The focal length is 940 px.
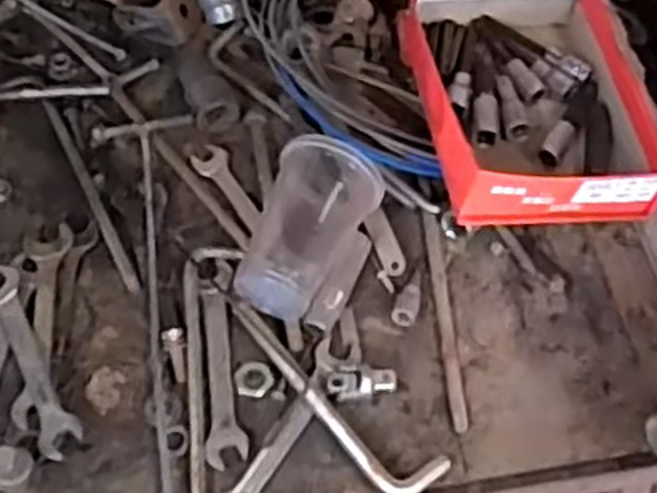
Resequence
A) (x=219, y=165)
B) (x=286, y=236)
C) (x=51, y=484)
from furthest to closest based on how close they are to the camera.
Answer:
(x=219, y=165) > (x=286, y=236) > (x=51, y=484)

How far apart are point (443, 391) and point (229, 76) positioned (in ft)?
1.003

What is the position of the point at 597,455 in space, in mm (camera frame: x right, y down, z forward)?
(176, 137, 617)

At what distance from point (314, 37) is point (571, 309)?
292 millimetres

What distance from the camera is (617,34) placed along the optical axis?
72.4cm

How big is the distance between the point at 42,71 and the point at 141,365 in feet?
0.905

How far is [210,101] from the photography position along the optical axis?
722 mm

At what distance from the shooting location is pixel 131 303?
2.144 ft

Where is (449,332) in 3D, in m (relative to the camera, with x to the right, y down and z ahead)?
(0.084, 0.059, 0.652)

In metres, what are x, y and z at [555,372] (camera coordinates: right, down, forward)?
(0.156, 0.086, 0.645)

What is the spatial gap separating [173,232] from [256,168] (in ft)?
0.273

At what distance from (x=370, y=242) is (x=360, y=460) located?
16.1cm

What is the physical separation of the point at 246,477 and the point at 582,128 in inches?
14.51

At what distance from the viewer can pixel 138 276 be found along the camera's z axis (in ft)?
2.174

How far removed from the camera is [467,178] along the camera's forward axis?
0.642m

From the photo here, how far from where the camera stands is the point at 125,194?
27.46 inches

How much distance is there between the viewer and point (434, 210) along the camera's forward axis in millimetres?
696

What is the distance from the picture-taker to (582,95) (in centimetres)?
74.2

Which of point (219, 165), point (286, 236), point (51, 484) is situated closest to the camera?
point (51, 484)

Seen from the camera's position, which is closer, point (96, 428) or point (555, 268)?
point (96, 428)

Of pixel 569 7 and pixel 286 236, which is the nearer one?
pixel 286 236

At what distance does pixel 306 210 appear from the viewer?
2.154 feet

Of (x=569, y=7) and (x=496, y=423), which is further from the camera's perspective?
(x=569, y=7)
